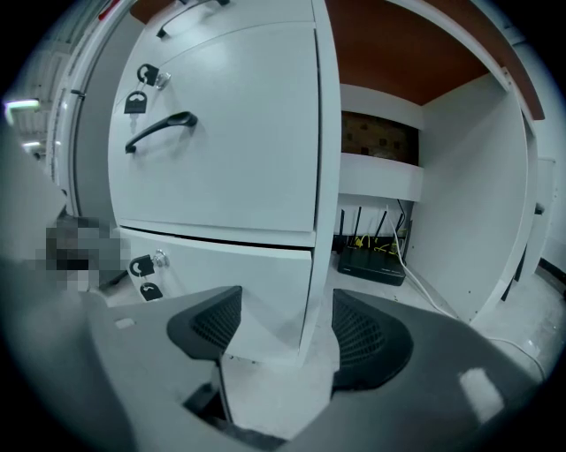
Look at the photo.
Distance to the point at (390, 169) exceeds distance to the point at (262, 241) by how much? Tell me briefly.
30.5 centimeters more distance.
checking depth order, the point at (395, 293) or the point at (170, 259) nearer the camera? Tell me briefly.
The point at (170, 259) is closer.
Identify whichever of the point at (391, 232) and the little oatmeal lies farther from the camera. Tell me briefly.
I'd need a view that shows the little oatmeal, and this one doesn't.
